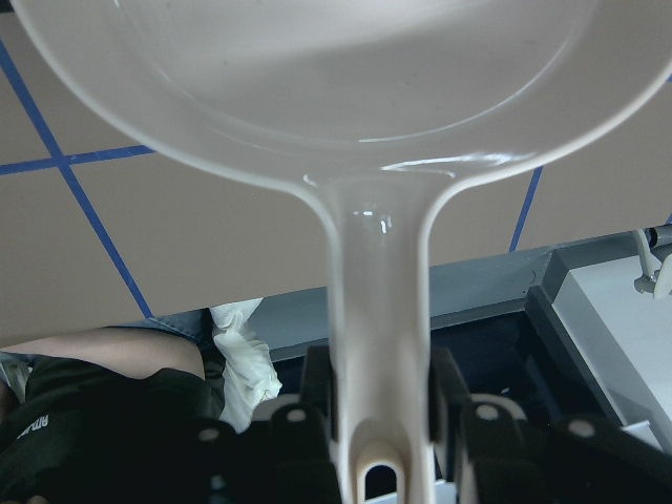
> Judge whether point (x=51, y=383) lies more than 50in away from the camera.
no
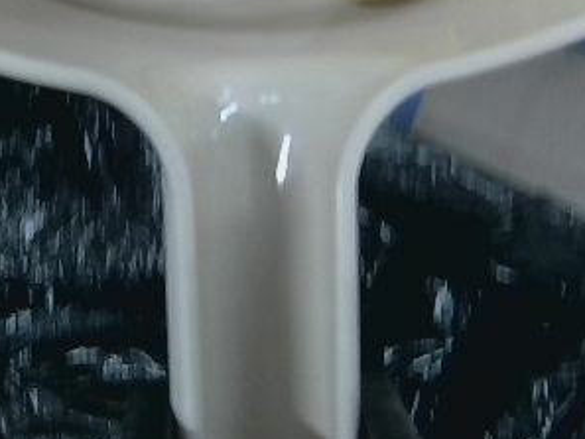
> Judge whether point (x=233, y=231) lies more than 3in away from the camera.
yes
